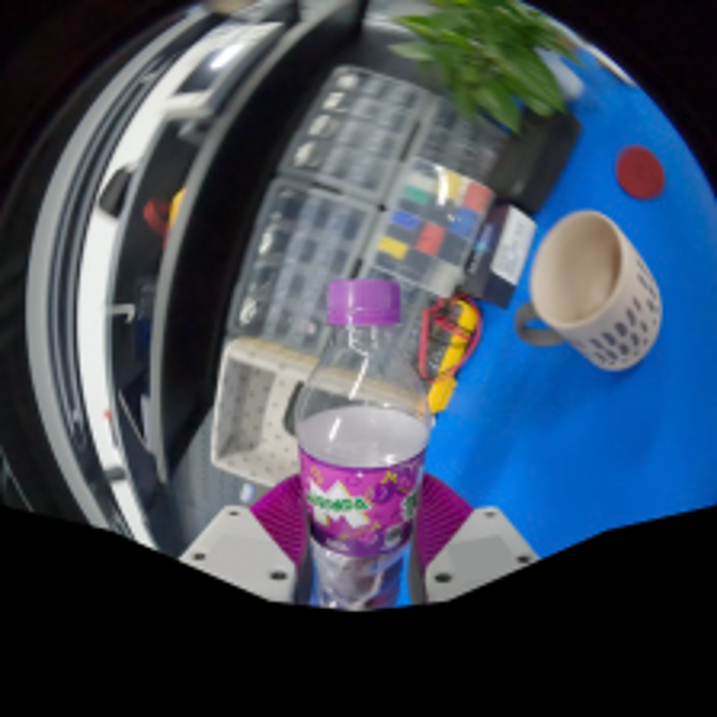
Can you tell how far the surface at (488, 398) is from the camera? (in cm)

34.4 centimeters

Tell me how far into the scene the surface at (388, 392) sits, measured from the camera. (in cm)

9.8 centimeters

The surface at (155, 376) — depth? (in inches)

12.2 inches

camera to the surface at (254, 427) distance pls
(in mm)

483 millimeters

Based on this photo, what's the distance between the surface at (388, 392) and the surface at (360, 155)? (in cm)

40.5 centimeters

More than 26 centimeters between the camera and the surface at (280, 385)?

yep

